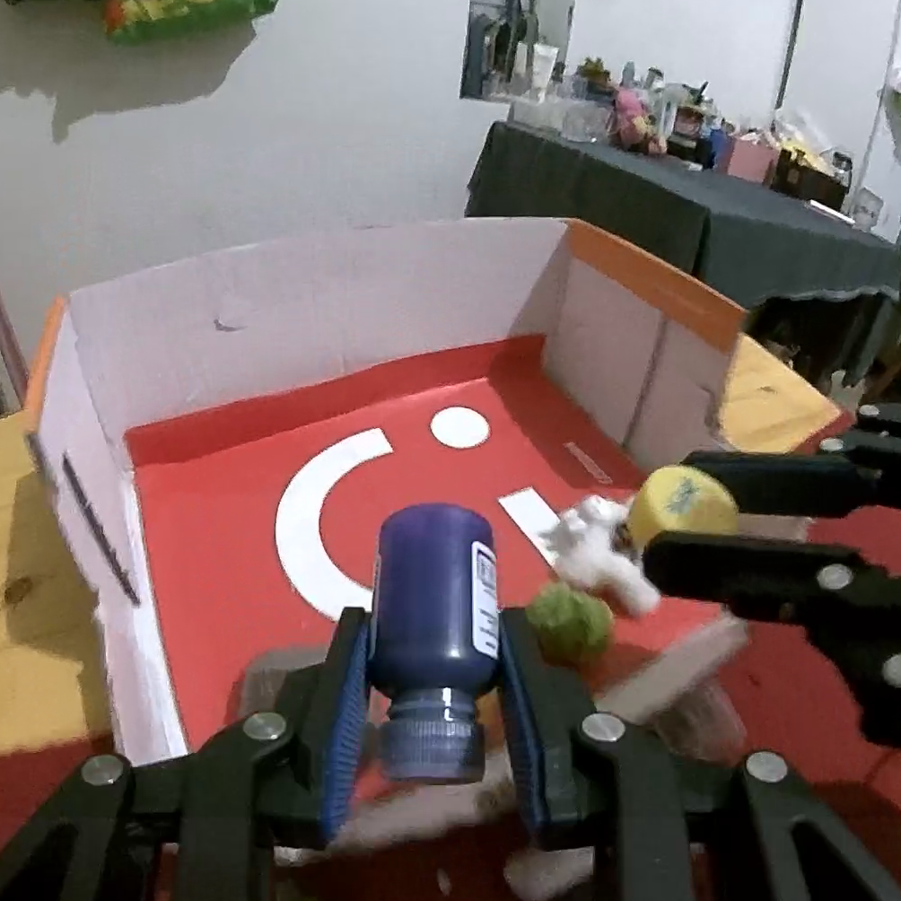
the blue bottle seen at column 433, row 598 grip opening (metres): 0.025
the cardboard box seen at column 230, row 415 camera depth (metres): 0.272
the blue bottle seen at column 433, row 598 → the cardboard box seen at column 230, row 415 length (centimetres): 20.6
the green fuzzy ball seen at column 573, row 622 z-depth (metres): 0.197
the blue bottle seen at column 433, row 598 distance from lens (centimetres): 10.5
